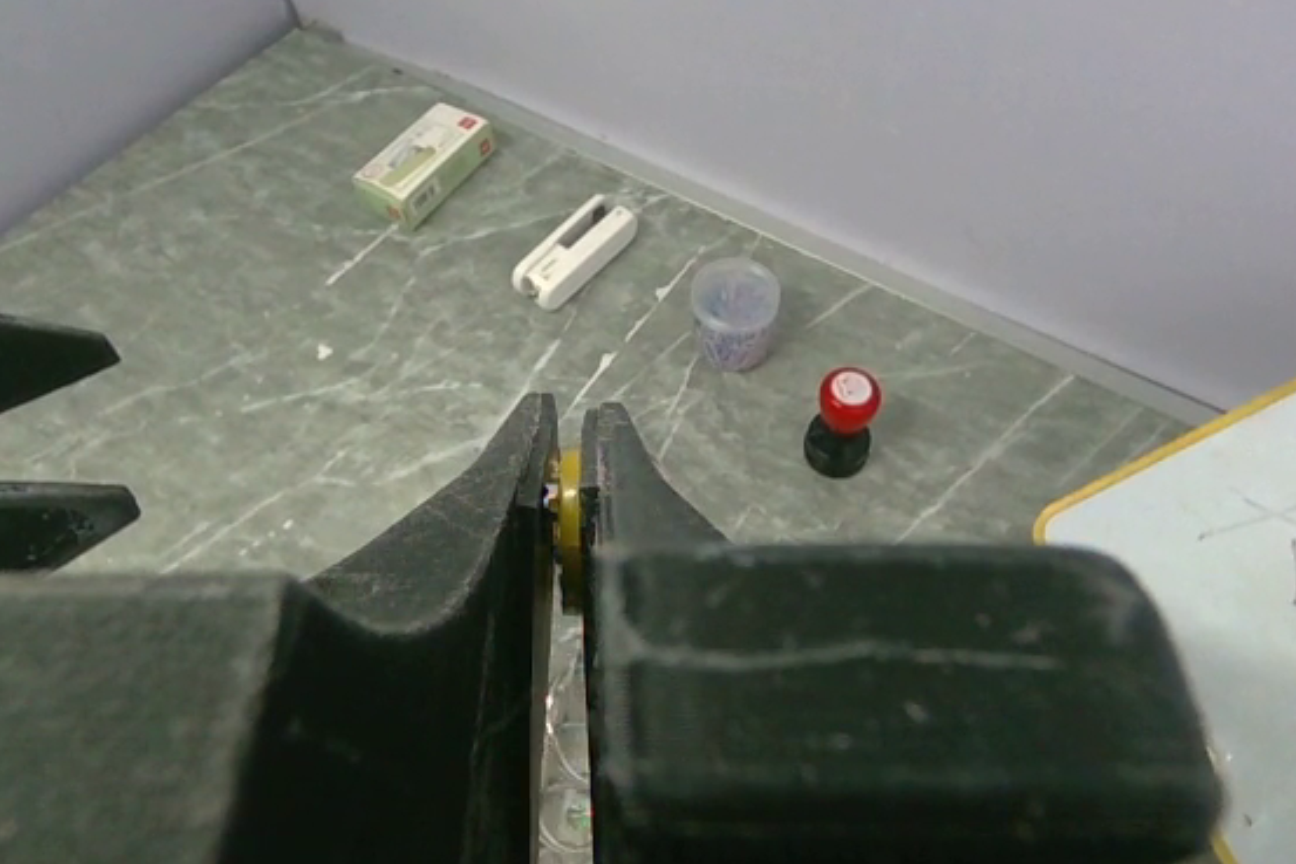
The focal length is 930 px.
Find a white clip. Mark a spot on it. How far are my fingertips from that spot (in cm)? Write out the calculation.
Where the fingertips would meet: pixel (593, 409), depth ≈ 14.9 cm
White clip: pixel (587, 242), depth ≈ 68.9 cm
Ahead = object depth - fingertip depth = 68.9 - 14.9 = 54.0 cm
Right of the fingertips ≈ -1.6 cm
Down from the fingertips ≈ -6.3 cm
Total distance = √(ahead² + right² + down²) = √(54.0² + (-1.6)² + (-6.3)²) = 54.4 cm
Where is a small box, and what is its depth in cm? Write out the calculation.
Pixel: (404, 183)
Edge pixels: (377, 210), (471, 116)
Size in the image = √((471 - 377)² + (210 - 116)²) = 133 px
Physical size ≈ 11.3 cm
Depth = focal length × physical size / size in the image = 930 × 11.3 / 133 = 79.0 cm
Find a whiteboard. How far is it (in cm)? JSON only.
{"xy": [1229, 520], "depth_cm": 47.6}
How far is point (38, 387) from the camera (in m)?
0.34
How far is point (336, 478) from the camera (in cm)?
60.8
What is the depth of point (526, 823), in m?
0.08
